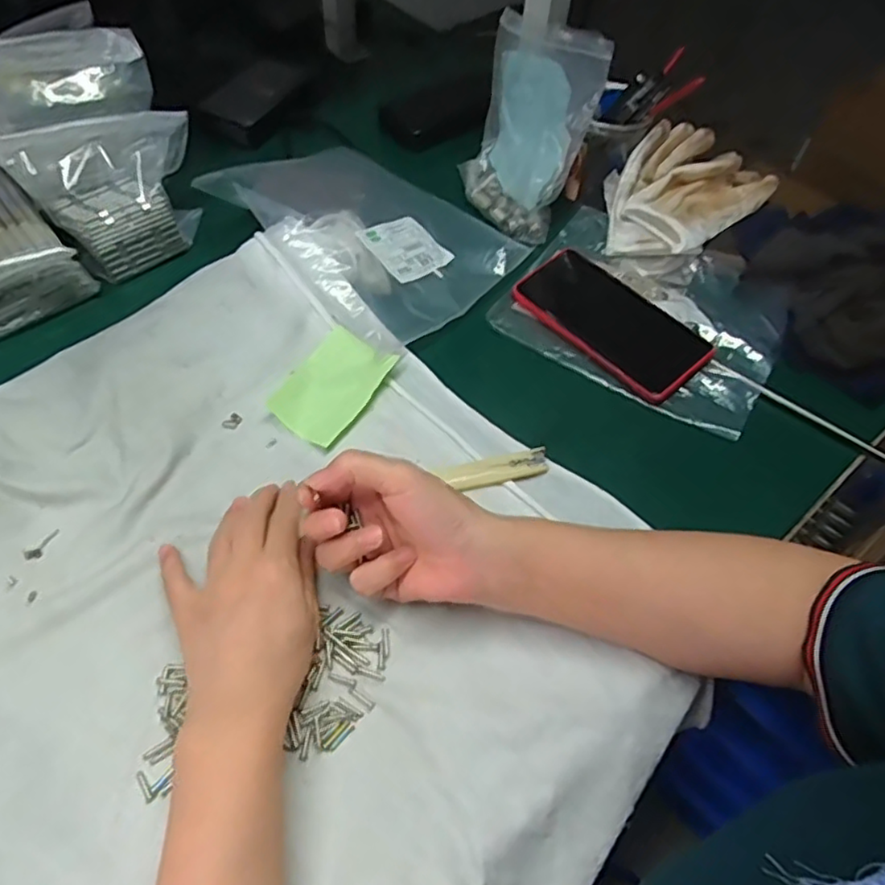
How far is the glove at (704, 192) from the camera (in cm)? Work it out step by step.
Edges: (603, 185), (778, 185)
True span ≈ 16.5 cm
Apparent span = 778 - 603 = 175 px
Focal length ≈ 640 px
Depth = focal length × true span / apparent span = 640 × 16.5 / 175 = 60.3 cm
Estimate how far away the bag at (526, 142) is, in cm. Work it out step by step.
Edges: (559, 25), (502, 232)
True span ≈ 20.4 cm
Apparent span = √((559 - 502)² + (232 - 25)²) = 215 px
Depth = focal length × true span / apparent span = 640 × 20.4 / 215 = 60.7 cm
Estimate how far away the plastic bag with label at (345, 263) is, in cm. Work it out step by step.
Edges: (220, 169), (469, 309)
True span ≈ 25.2 cm
Apparent span = √((469 - 220)² + (309 - 169)²) = 286 px
Depth = focal length × true span / apparent span = 640 × 25.2 / 286 = 56.4 cm
